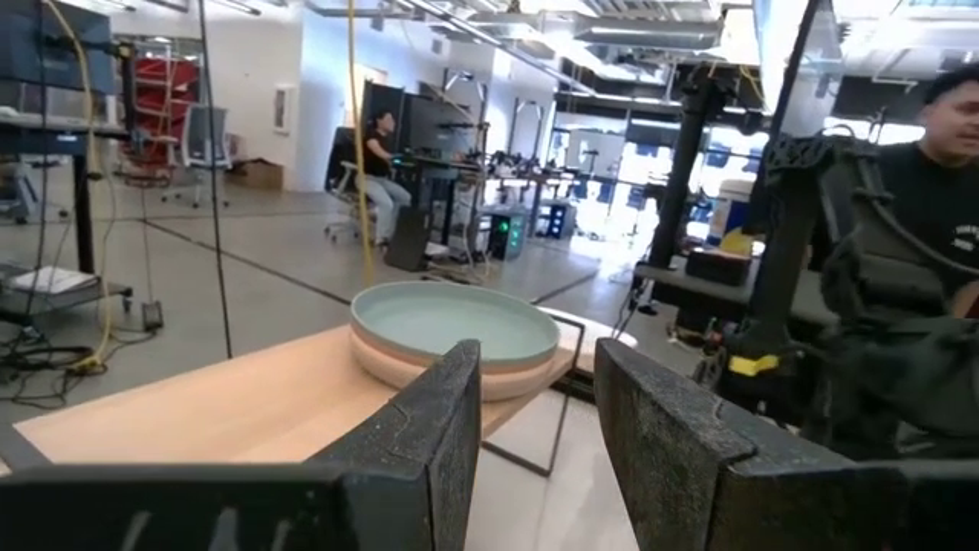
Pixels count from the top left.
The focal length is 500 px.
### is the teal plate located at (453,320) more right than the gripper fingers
No.

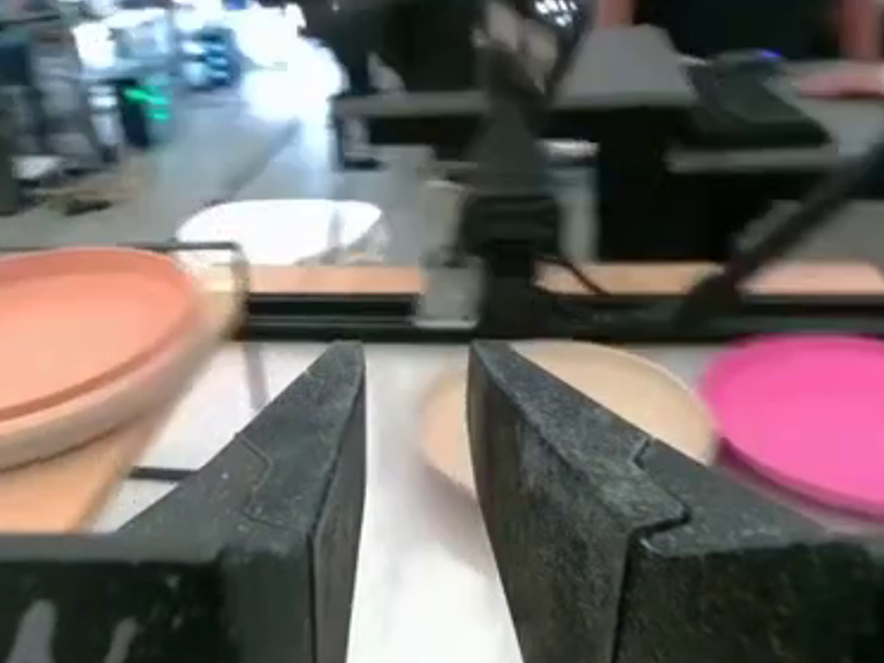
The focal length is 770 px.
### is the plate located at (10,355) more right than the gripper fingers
No.

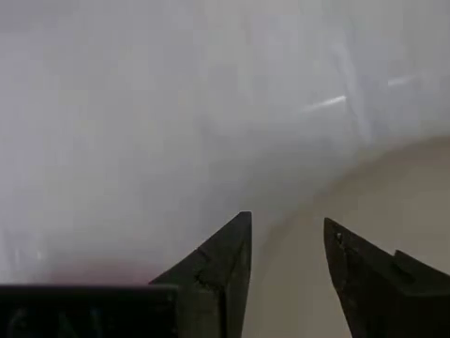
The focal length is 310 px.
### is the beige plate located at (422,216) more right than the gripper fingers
Yes.

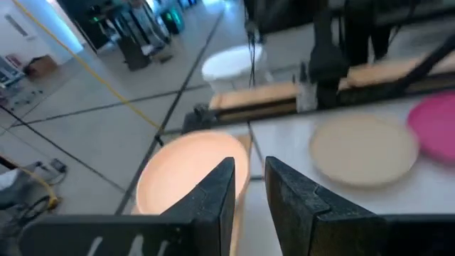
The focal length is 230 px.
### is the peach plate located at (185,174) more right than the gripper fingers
No.

